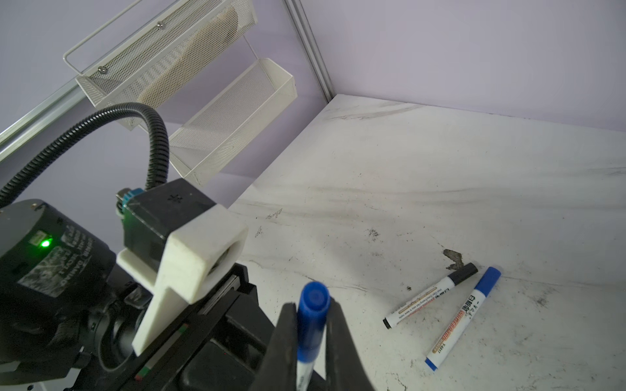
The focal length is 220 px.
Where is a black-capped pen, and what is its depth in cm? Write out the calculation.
Position in the image: (430, 296)
Endpoints: (384, 324), (474, 265)
Apparent size = √((474 - 384)² + (324 - 265)²) = 108 px
Physical size ≈ 13.8 cm
Distance from the camera = focal length × physical size / apparent size = 220 × 13.8 / 108 = 28.1 cm
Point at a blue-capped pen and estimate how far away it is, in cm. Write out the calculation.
Position in the image: (462, 318)
Endpoints: (429, 367), (497, 268)
Apparent size = √((497 - 429)² + (367 - 268)²) = 120 px
Physical size ≈ 13.9 cm
Distance from the camera = focal length × physical size / apparent size = 220 × 13.9 / 120 = 25.5 cm
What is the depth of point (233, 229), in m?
0.104
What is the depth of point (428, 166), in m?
0.413
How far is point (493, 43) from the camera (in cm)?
34.2
